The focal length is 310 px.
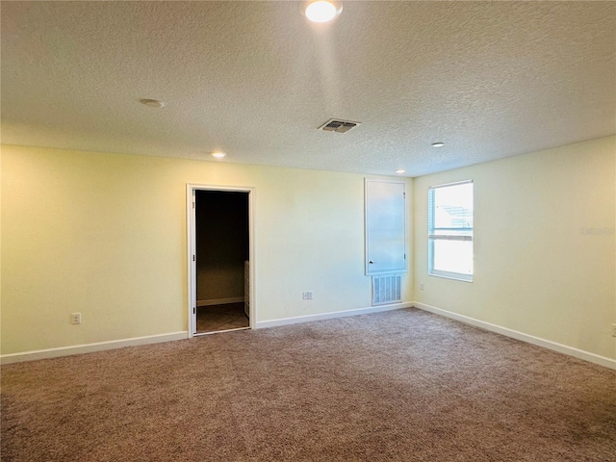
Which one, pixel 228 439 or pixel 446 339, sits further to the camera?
pixel 446 339

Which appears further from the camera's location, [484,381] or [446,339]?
[446,339]

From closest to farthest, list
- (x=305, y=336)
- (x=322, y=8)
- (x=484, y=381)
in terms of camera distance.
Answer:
(x=322, y=8), (x=484, y=381), (x=305, y=336)

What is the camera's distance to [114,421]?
7.64 ft

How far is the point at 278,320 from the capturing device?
183 inches

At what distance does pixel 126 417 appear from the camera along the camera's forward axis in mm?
2377

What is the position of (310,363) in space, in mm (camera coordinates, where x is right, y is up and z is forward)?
(26, -1403, 3334)

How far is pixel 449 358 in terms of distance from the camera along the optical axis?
11.3 feet

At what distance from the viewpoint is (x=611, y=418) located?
2.34 m

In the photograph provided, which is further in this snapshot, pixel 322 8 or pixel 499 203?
pixel 499 203

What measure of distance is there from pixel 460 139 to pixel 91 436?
401cm

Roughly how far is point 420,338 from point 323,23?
3.79 m

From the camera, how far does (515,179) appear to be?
4016mm

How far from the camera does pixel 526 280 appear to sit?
3.93 meters

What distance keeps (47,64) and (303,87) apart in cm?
146

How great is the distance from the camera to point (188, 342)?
400cm

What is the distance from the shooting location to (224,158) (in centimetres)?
409

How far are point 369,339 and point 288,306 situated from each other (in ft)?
4.28

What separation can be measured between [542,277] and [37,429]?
16.5 ft

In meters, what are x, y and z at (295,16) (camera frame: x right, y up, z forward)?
(-0.05, 0.95, 1.39)

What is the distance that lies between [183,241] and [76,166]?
1.45m

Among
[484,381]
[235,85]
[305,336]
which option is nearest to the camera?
[235,85]

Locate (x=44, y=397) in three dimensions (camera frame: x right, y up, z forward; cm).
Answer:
(-222, -141, 265)
